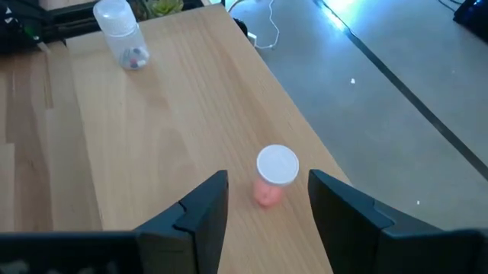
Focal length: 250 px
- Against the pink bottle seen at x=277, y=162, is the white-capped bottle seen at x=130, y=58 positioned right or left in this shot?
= left
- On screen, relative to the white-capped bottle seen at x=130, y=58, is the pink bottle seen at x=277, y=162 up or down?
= down
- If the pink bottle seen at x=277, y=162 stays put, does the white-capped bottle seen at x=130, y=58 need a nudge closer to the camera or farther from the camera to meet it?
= closer
